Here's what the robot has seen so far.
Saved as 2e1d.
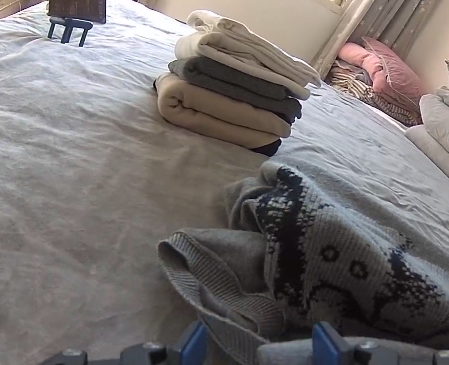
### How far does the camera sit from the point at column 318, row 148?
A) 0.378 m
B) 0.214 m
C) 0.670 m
C)

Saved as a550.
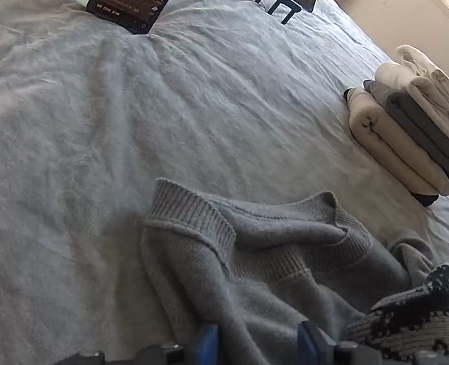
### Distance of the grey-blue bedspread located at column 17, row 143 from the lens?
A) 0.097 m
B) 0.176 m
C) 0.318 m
B)

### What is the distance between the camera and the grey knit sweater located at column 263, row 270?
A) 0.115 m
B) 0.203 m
B)

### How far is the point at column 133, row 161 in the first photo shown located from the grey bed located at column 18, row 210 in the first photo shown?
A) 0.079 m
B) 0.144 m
B)

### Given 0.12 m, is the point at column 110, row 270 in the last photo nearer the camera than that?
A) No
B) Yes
A)

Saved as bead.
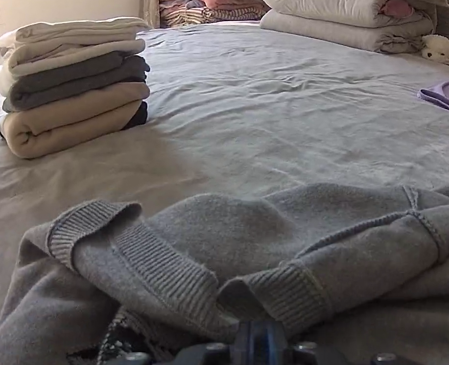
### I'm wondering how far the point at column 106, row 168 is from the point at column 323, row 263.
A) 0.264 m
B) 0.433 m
A)

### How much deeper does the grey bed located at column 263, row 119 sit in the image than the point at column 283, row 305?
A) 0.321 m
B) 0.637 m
A)

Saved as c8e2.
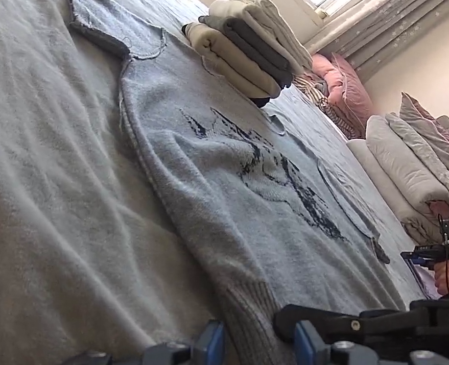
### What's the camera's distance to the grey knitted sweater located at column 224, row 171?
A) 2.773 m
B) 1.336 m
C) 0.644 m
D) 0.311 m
D)

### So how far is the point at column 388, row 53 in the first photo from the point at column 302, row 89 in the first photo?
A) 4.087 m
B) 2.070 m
B)

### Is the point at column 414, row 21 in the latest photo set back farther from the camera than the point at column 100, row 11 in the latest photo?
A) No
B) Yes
B)

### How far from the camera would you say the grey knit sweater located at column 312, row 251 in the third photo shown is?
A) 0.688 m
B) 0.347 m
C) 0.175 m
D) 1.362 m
C)

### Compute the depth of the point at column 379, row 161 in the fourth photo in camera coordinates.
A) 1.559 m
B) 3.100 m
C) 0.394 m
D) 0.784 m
A)

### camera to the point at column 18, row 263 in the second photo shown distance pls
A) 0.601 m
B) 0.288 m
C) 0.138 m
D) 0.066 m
C)

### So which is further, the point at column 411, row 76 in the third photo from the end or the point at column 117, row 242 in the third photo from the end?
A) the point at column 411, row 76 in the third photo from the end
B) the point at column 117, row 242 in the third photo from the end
A)

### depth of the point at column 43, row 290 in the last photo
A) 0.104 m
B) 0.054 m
A)

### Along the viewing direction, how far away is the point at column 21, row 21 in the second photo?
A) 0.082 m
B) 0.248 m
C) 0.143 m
B)

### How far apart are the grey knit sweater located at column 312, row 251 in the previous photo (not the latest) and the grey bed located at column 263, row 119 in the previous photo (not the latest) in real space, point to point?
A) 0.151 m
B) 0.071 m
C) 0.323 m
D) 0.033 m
C)

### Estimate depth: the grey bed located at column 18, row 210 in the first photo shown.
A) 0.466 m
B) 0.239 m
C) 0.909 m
B)

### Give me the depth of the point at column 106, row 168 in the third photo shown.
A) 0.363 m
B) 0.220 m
A)

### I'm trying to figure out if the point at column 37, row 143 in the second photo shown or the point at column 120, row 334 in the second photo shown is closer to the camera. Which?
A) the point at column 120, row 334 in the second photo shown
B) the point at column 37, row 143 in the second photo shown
A)

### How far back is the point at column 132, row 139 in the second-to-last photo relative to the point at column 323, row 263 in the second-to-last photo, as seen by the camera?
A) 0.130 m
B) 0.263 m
B)

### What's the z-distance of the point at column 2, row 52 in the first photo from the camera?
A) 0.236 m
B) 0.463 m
B)

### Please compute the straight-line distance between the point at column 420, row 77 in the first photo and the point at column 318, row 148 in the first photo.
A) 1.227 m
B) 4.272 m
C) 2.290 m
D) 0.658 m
C)

